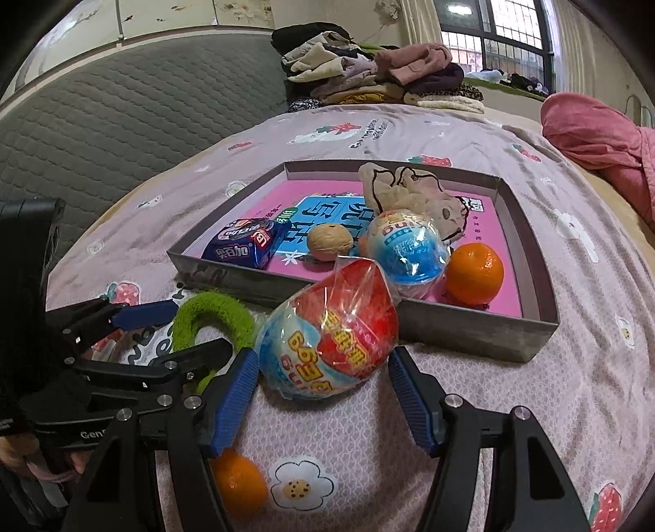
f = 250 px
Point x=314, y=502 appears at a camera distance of 9 cm.
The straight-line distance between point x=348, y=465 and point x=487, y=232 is 22 cm.
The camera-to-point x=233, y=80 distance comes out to 77 cm.
